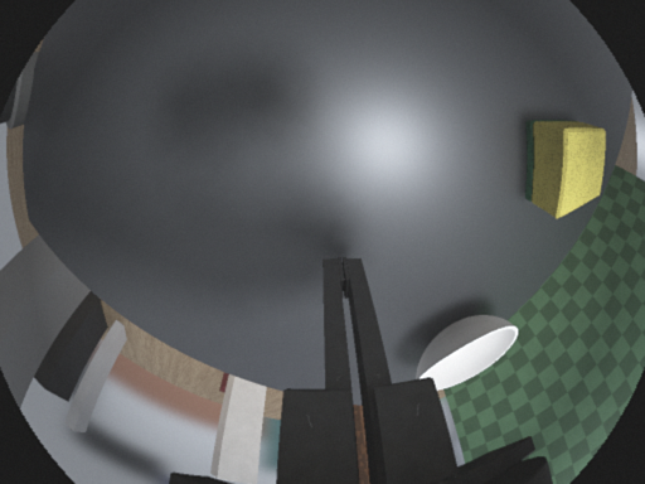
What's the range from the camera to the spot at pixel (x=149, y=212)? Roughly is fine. Around 102 mm.
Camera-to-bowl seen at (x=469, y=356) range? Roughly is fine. Around 178 mm.
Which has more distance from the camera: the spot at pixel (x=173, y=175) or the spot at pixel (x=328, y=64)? The spot at pixel (x=173, y=175).
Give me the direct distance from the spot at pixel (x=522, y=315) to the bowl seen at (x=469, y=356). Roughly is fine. Around 420 mm.
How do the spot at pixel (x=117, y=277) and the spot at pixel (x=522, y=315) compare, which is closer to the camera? The spot at pixel (x=117, y=277).
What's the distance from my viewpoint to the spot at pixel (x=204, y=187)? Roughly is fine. Around 98 mm.
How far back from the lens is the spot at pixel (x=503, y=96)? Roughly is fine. Around 70 mm.
